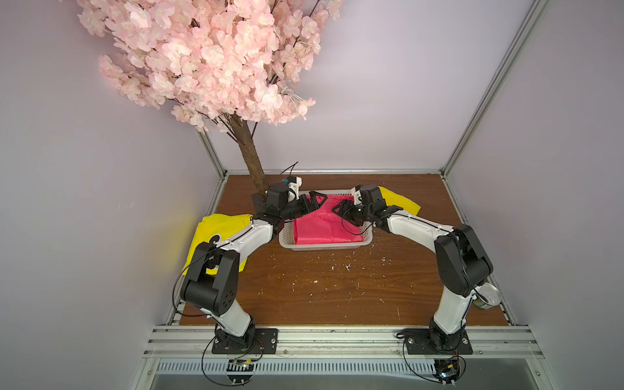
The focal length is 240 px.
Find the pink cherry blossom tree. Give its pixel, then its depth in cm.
(245, 69), 51.3 cm
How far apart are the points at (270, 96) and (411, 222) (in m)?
0.456
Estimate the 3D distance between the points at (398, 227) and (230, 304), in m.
0.456
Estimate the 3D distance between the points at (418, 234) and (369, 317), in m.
0.393
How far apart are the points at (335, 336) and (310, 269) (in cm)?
23.4
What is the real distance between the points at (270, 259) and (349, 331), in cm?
38.5
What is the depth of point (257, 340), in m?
0.751
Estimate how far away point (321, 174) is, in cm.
123.3
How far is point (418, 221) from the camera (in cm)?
61.1
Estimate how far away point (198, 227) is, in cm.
102.7
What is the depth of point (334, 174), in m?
1.229
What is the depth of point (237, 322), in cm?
60.9
